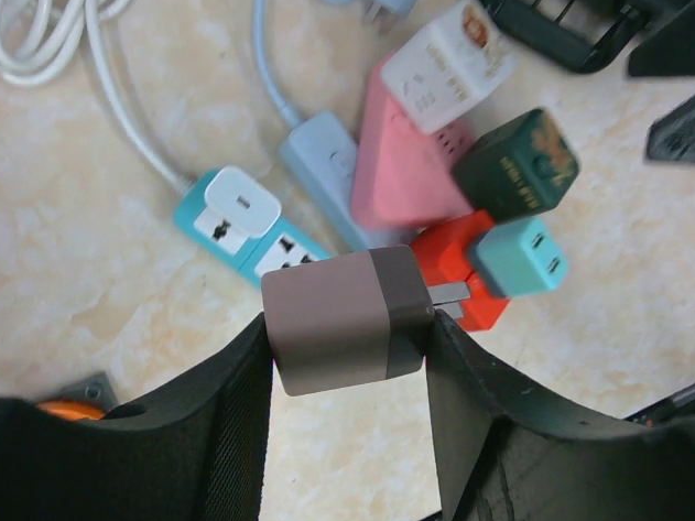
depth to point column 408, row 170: 32.4 cm
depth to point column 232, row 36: 34.1 cm
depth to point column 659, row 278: 45.4 cm
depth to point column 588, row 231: 43.0 cm
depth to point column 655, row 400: 45.9 cm
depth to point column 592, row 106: 42.5 cm
